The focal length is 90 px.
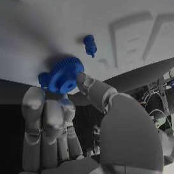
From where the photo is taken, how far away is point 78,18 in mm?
75

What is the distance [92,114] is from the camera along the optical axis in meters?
1.568

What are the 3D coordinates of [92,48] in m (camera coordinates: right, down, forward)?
(0.006, -0.035, 0.096)

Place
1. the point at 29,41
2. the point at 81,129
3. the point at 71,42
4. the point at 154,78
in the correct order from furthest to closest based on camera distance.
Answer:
the point at 81,129 → the point at 154,78 → the point at 71,42 → the point at 29,41

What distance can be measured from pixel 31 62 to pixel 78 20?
0.249ft

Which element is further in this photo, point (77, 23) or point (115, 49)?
point (115, 49)

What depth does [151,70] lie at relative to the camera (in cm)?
28.0

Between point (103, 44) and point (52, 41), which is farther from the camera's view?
point (103, 44)

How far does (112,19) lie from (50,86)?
10.8cm

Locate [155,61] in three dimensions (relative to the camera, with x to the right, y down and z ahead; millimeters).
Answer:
(183, -65, 189)

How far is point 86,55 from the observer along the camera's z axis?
130 mm

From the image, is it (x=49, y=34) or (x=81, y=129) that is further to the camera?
(x=81, y=129)

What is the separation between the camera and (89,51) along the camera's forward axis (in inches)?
3.89

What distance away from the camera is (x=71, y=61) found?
12.0 cm

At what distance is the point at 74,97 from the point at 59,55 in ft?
0.899

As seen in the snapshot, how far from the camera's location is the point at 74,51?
11.7 centimetres

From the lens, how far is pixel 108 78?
250 millimetres

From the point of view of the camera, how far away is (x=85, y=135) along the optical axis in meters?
1.133

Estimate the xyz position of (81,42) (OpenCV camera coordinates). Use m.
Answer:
(-0.007, -0.045, 0.105)

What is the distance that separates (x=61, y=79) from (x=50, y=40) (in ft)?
0.162

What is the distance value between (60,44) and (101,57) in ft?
0.243

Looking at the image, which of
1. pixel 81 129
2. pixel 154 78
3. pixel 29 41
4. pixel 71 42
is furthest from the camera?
pixel 81 129

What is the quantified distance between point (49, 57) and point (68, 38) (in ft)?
0.120
